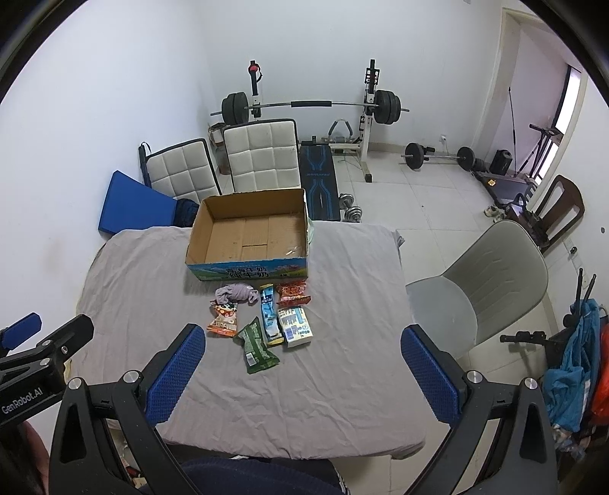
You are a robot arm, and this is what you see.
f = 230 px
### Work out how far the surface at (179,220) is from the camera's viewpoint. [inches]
44.0 inches

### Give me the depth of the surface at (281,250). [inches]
27.4 inches

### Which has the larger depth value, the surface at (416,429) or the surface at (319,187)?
the surface at (319,187)

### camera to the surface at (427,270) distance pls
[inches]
57.6 inches

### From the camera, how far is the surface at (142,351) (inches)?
20.1 inches

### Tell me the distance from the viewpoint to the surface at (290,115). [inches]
76.4 inches

